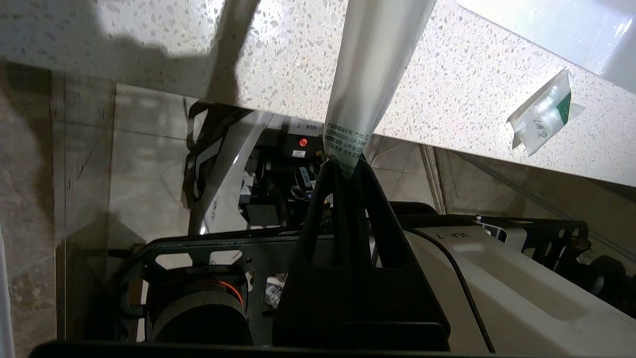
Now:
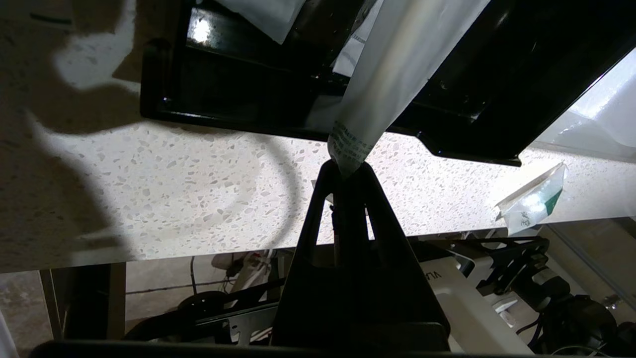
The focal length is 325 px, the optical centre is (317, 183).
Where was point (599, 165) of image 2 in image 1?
[607, 90]
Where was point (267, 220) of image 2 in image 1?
[277, 65]
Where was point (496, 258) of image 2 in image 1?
[530, 232]
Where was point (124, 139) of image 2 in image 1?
out of view
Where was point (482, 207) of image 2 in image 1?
[493, 119]
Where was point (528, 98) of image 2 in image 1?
out of view
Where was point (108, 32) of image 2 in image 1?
out of view
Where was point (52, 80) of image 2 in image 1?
out of view
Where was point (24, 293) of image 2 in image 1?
[37, 292]
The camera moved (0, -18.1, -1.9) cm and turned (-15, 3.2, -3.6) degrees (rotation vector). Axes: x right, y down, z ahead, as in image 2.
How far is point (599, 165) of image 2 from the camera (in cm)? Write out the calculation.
In image 1: (607, 90)
Lens distortion: small
With the camera's turn undone = (607, 90) rotated by (15, -3.2, 3.6) degrees = (613, 16)
Disparity in y = 16 - 165 = -149 px
Pixels from centre = 16 - 183 = -167 px
Depth = (focal length · move down - pixels from centre · move ahead) / disparity = (325 · (-18.1) - (-167) · (-1.9)) / (-149) = (-5882.5 - 317.3) / (-149) = -6199.8 / (-149) = 41.6 cm
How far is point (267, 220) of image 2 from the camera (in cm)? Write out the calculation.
In image 1: (277, 65)
Lens distortion: small
With the camera's turn undone = (277, 65) rotated by (15, -3.2, 3.6) degrees = (263, -49)
Disparity in y = -49 - 220 = -269 px
Pixels from centre = -49 - 183 = -232 px
Depth = (focal length · move down - pixels from centre · move ahead) / disparity = (325 · (-18.1) - (-232) · (-1.9)) / (-269) = (-5882.5 - 440.8) / (-269) = -6323.3 / (-269) = 23.5 cm
